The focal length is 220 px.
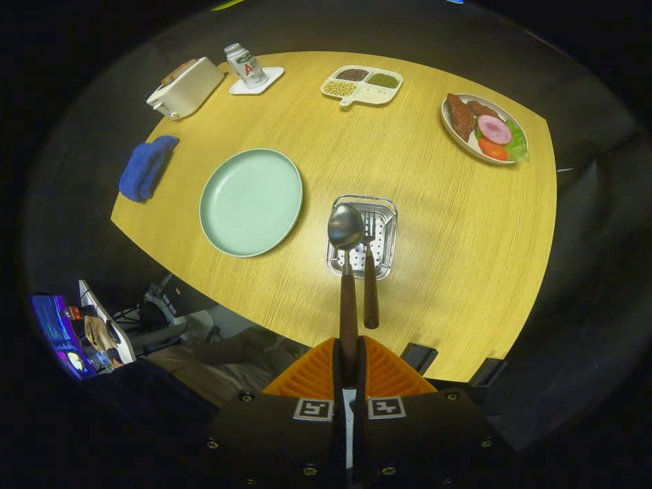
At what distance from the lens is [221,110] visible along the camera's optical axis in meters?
0.430

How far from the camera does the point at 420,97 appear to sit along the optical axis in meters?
0.352

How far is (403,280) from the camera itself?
0.333 meters

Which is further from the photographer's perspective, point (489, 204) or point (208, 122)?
point (208, 122)

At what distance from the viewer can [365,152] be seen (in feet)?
1.179

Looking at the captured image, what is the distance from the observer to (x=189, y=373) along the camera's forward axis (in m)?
0.305

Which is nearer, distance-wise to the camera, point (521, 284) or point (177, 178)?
point (521, 284)

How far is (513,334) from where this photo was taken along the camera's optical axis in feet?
0.930

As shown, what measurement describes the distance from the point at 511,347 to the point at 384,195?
434mm

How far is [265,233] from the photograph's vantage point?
0.370m

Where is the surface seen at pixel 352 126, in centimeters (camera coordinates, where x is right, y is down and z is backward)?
(4.6, -25.9, -36.9)

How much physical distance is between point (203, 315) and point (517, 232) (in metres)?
1.660

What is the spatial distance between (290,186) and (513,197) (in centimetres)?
41.8

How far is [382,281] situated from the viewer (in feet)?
1.109

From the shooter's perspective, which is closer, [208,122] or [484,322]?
[484,322]

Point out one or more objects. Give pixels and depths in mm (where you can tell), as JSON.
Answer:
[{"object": "white toaster", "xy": [185, 87]}, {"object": "pale green plate", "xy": [252, 202], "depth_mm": 379}, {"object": "blue cloth", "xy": [145, 167]}, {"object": "spoon", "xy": [345, 228]}, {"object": "fork", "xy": [371, 286]}, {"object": "wire cutlery holder", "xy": [381, 210]}]

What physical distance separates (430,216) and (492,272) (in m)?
0.162

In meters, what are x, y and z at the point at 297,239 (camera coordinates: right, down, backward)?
(-0.048, -0.010, -0.366)
